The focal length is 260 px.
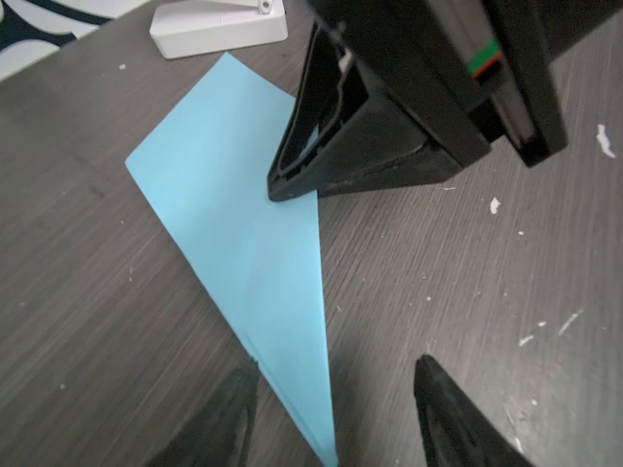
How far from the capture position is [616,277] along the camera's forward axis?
0.443 feet

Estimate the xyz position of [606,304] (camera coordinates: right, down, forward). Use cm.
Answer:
(16.1, 3.6, 13.0)

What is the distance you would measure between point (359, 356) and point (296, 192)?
8.6 centimetres

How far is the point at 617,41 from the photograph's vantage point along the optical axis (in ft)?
0.760

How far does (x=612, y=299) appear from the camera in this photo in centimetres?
13.0

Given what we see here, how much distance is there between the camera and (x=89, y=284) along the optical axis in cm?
17.6

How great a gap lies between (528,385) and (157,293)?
205 millimetres

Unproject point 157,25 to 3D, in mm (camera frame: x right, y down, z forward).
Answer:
(-162, -206, 284)

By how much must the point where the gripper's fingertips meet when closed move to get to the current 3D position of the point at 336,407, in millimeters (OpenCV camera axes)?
(5, 30, 32)

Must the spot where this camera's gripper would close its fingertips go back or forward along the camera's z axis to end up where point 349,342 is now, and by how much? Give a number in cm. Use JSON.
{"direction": "forward", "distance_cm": 4.4}

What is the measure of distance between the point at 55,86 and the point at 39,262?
21.4 centimetres

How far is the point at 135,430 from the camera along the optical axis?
136 mm

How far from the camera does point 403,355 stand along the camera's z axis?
13.3 cm

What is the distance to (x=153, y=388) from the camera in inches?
5.63

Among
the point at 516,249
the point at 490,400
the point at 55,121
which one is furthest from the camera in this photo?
the point at 55,121

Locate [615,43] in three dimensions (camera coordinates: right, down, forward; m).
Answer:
(0.308, -0.180, 0.230)

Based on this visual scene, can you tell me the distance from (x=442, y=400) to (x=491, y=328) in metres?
0.086

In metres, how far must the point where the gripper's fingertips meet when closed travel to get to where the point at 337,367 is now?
0.043

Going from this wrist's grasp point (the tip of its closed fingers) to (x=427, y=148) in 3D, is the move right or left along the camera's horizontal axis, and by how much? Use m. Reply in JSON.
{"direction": "right", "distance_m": 0.026}

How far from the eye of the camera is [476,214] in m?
0.164

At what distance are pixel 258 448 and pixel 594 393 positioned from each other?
0.159m

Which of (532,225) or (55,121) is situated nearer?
(532,225)

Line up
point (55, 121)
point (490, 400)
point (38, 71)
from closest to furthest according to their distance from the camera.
1. point (490, 400)
2. point (55, 121)
3. point (38, 71)

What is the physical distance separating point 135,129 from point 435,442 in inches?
11.64

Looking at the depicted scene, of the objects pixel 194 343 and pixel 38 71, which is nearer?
pixel 194 343

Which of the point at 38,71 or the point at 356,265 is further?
the point at 38,71

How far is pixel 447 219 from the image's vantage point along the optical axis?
0.542 feet
